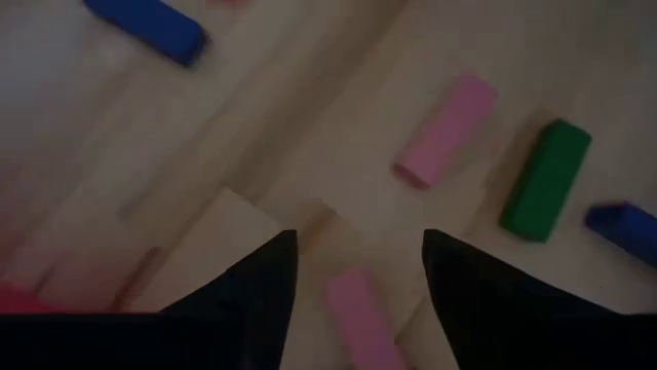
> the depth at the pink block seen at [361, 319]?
Close to 7.7 in.
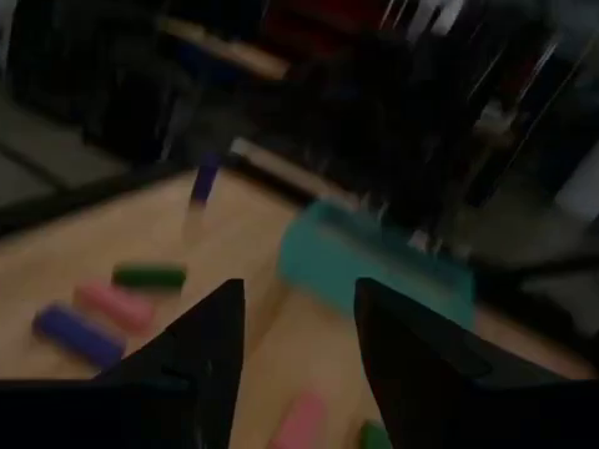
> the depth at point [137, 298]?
Close to 15.8 in.
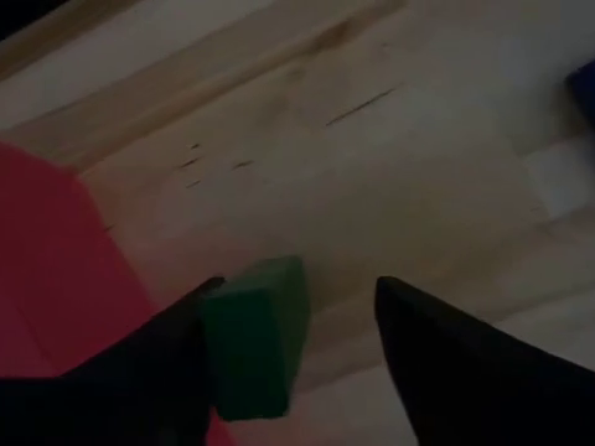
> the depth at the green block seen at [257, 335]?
Close to 2.9 in.
